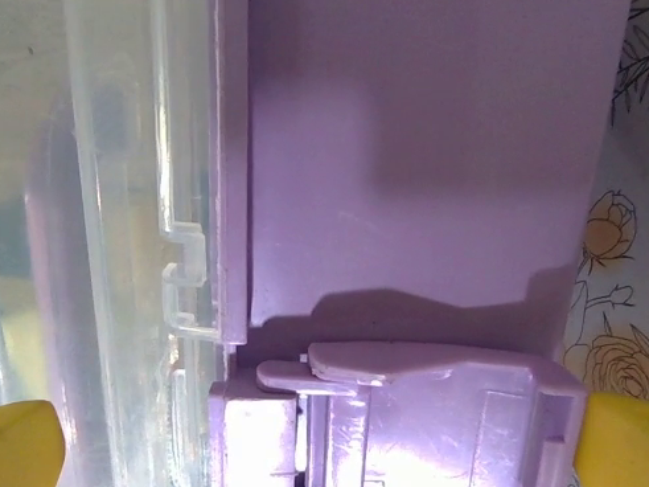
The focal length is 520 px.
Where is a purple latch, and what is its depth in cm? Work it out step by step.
Location: (368, 441)
Opposite edges: (212, 442), (575, 442)
Size in pixels = 575 - 212 = 363 px
True size: about 6.3 cm
Distance from the camera = focal length * true size / size in pixels = 520 * 6.3 / 363 = 9.0 cm
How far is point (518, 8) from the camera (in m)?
0.077
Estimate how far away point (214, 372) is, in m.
0.096
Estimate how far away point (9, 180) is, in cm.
9.5
